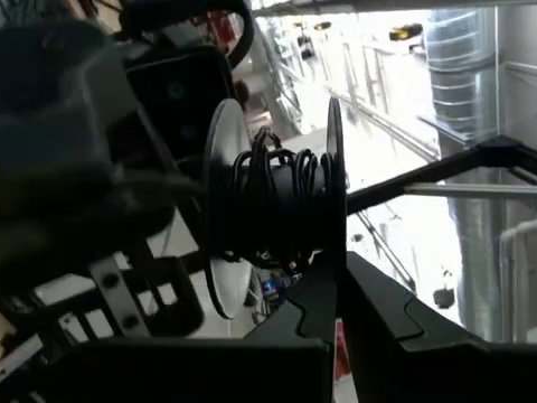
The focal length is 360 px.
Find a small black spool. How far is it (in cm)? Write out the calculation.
Pixel: (280, 223)
Edge pixels: (206, 209), (344, 206)
Apparent span = sqrt((344 - 206)**2 + (209 - 206)**2) = 138 px
Real span ~ 4.3 cm
Distance = focal length * real span / apparent span = 360 * 4.3 / 138 = 11.2 cm
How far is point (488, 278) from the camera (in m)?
3.245
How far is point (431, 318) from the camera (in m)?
0.064
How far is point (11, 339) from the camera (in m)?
0.682
